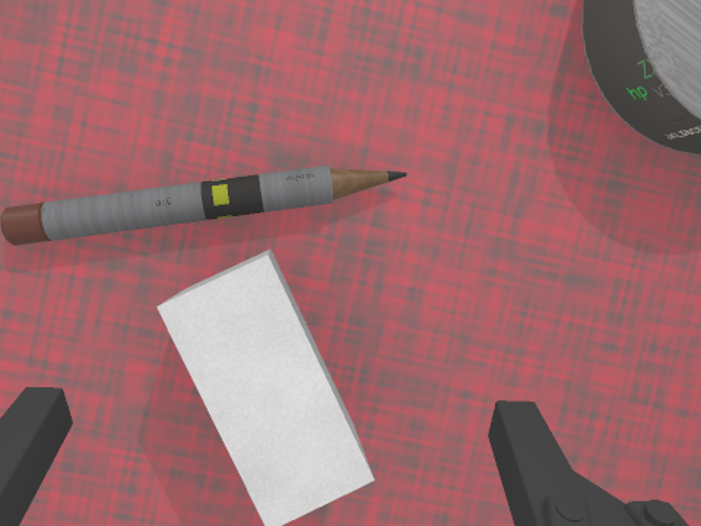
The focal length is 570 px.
<question>Estimate the distance between the camera and the can located at <691, 69>. In inches, please. Roughly is fine. Reply in plain English.</question>
<answer>The depth is 6 inches.</answer>
<question>Length of the straight line joining the block located at <267, 389> and pixel <266, 298>, in inches? Roughly is fine. Reply in plain English.</question>
<answer>Estimated: 1 inch.</answer>
<question>For pixel <685, 276> and the block located at <267, 389>, whose distance to the camera is larger? Reply in plain English.</question>
<answer>Pixel <685, 276> is farther.</answer>
<question>What's the straight distance from the can located at <691, 69> over to pixel <51, 31>, in inches? Roughly is fine. Reply in plain English.</question>
<answer>Best guess: 7 inches.</answer>
<question>What depth would a depth sensor at the camera report for pixel <612, 434>, in inches? Roughly is fine. Reply in plain English.</question>
<answer>About 8 inches from the camera.</answer>
<question>Depth-wise, which is further back, the marker located at <186, 203> or pixel <266, 298>? Reply in plain English.</question>
<answer>The marker located at <186, 203>.</answer>
<question>Let me know whether pixel <517, 398> is farther from the camera than 3.3 inches.</question>
<answer>Yes.</answer>
<question>How far off is pixel <51, 31> from whoever took this picture, in inches? Roughly is fine. Reply in plain English.</question>
<answer>Pixel <51, 31> sits about 7 inches away.</answer>
